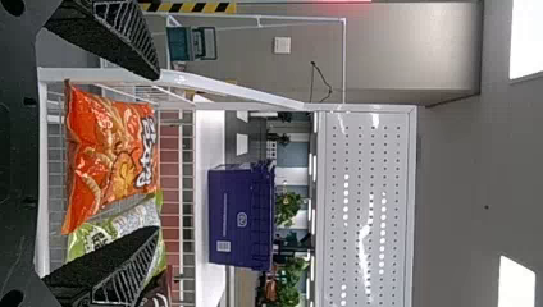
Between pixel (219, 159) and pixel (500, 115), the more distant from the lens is pixel (500, 115).
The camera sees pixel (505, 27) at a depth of 6.1 ft.
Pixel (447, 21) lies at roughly 6.8 ft from the camera.
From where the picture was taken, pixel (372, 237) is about 1.8 ft away.
